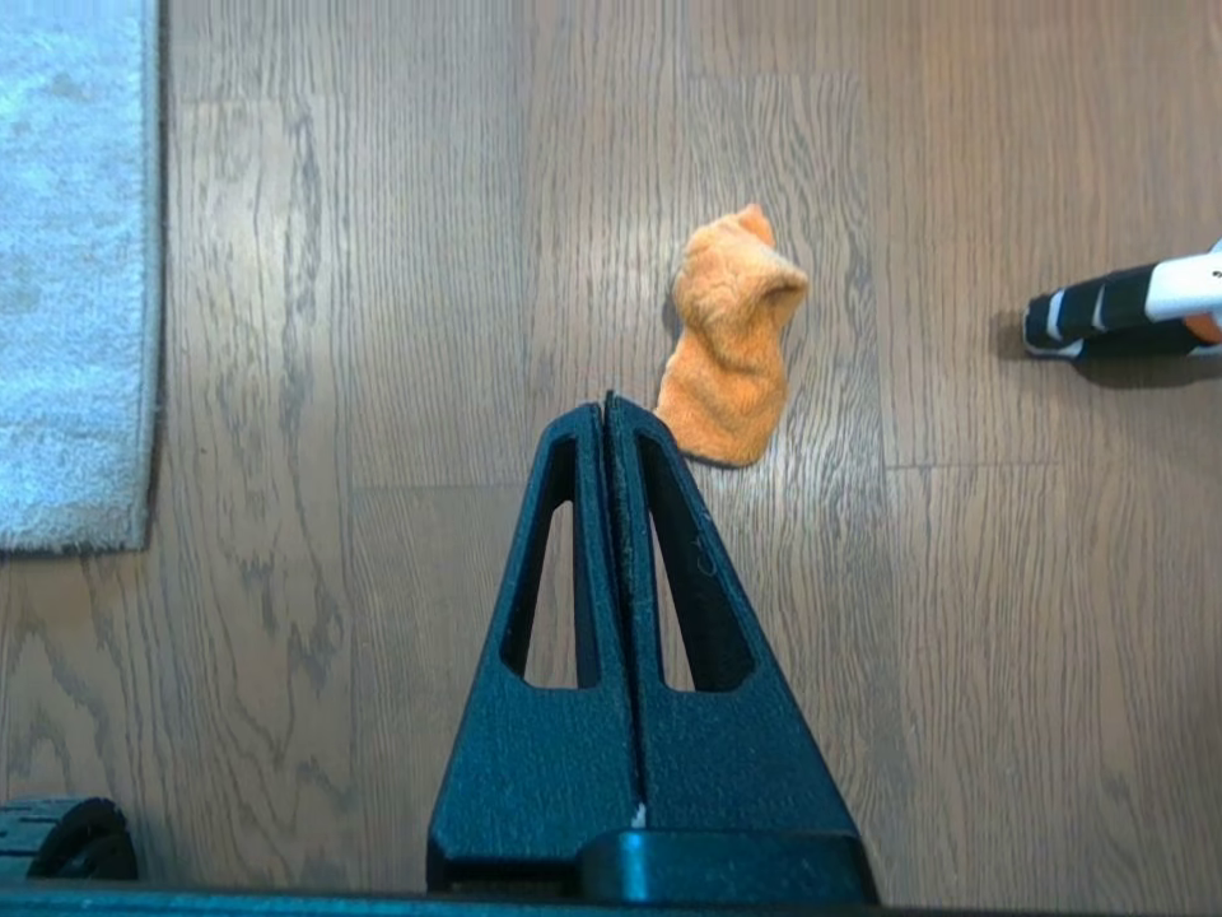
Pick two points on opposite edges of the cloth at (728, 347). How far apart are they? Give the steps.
Physical span ≈ 18.5 cm
Edges: (705, 460), (757, 207)
Span in the image = sqrt((757 - 705)^2 + (460 - 207)^2) = 258 px
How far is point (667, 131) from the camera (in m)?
0.598
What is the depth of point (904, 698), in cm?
56.4
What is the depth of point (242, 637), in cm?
57.7
